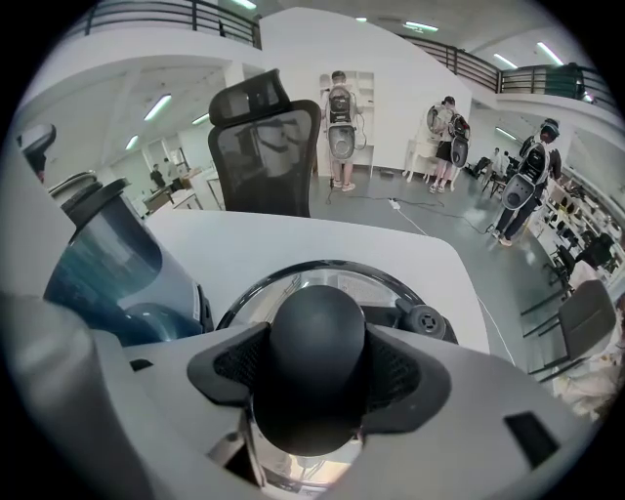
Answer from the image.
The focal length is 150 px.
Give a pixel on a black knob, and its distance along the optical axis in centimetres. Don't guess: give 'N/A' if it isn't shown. column 317, row 328, 7.2 cm
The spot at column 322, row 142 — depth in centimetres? Roughly 227.7 cm.
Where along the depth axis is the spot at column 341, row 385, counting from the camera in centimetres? About 6.2 cm from the camera.
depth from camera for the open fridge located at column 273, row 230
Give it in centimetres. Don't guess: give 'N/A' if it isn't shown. N/A
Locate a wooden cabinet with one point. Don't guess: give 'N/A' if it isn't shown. N/A
